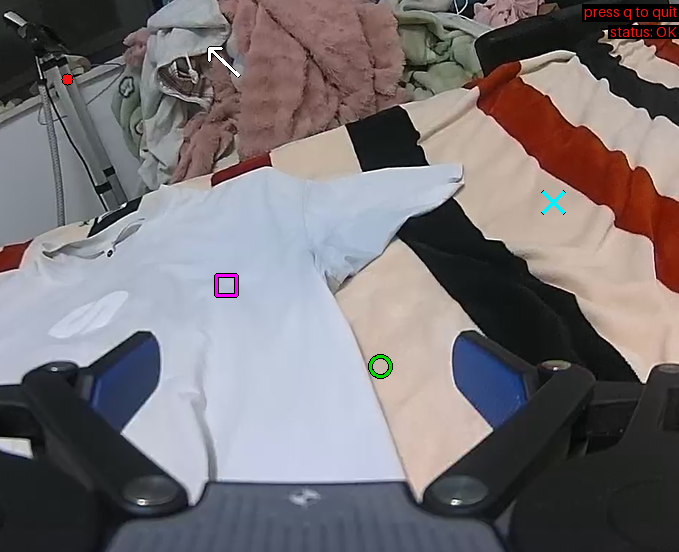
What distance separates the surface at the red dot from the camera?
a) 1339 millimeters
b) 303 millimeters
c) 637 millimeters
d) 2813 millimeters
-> a) 1339 millimeters
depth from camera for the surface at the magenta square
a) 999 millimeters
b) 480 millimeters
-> b) 480 millimeters
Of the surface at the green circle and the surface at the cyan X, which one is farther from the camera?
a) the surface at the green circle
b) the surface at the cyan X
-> b) the surface at the cyan X
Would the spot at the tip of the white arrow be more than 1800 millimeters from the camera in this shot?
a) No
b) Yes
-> a) No
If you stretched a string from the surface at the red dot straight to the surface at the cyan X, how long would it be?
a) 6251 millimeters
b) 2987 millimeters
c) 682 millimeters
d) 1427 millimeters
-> d) 1427 millimeters
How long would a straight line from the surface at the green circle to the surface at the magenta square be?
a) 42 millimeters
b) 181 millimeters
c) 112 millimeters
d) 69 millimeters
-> b) 181 millimeters
